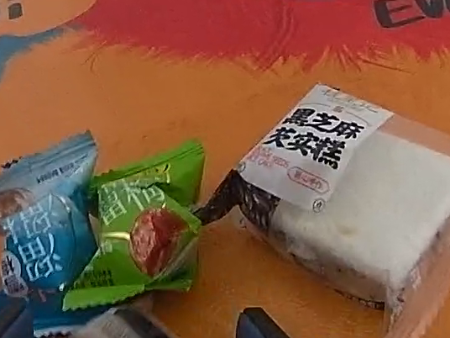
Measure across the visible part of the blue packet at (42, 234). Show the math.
True size ≈ 5.7 cm
Opposite edges: (27, 156), (61, 332)
Apparent size = √((61 − 27)² + (332 − 156)²) = 179 px
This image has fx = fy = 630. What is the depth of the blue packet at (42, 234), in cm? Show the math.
Depth = focal length × true size / apparent size = 630 × 5.7 / 179 = 20.1 cm
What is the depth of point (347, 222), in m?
0.160
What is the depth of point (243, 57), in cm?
27.5
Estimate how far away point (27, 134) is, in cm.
27.6
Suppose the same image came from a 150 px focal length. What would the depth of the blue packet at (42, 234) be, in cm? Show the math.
Depth = focal length × true size / apparent size = 150 × 5.7 / 179 = 4.8 cm
